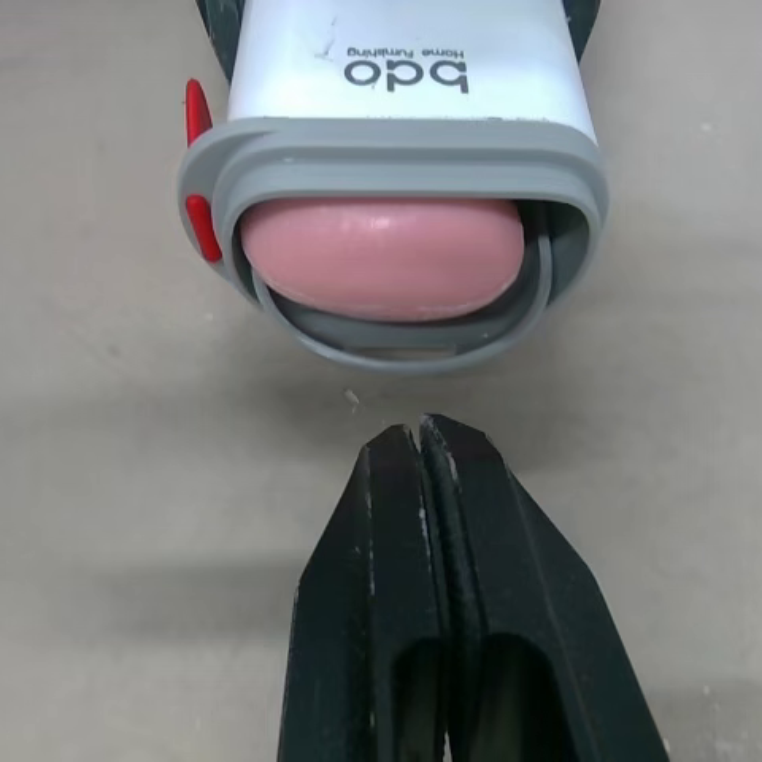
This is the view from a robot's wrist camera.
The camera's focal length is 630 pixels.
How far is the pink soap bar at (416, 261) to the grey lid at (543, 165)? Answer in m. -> about 0.024 metres
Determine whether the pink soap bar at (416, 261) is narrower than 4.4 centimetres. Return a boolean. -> true
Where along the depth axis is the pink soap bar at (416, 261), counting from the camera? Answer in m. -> about 0.094 metres
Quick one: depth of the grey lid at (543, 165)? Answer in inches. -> about 3.7 inches
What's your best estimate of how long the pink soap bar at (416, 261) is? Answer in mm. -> about 43 millimetres
